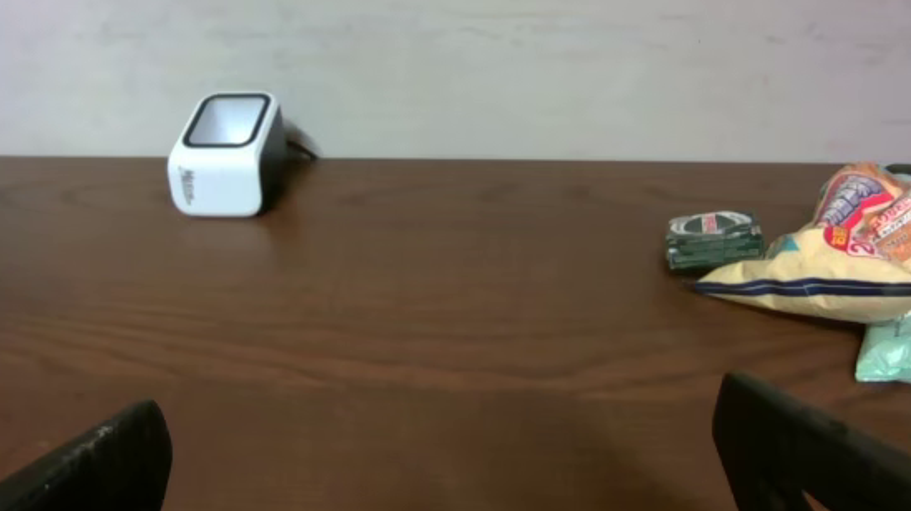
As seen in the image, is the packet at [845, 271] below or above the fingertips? above
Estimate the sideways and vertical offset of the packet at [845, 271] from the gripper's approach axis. 9.8 inches to the right, 3.1 inches down
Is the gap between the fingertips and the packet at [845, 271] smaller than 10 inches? no
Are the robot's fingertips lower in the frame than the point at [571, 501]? no
